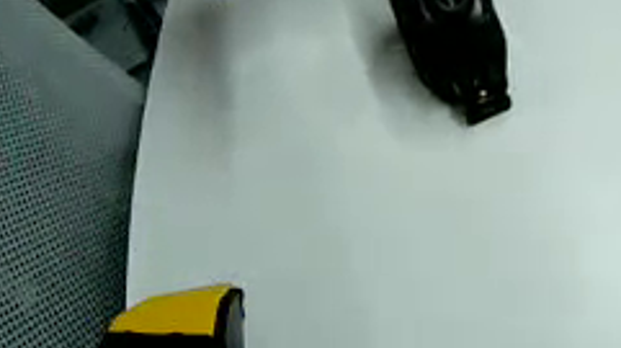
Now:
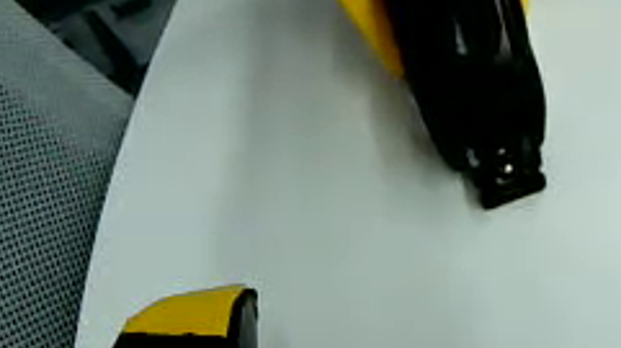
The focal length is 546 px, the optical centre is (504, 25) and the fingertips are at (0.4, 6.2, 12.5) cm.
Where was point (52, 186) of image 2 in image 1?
[83, 168]
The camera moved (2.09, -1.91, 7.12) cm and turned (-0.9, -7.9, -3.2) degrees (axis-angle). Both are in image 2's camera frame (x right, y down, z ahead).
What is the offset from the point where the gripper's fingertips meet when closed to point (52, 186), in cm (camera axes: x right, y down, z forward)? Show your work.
In image 1: (83, 168)
Lens distortion: too large to triangulate
Depth by eye: about 19.8 cm
Right of the camera: about -23.1 cm
Down from the camera: about 8.2 cm
Offset = (right, down, depth) - fingertips = (-23.1, 8.2, 19.8) - (0.4, 6.2, 12.5) = (-23.5, 2.0, 7.3) cm
Is that point where the fingertips would close? no
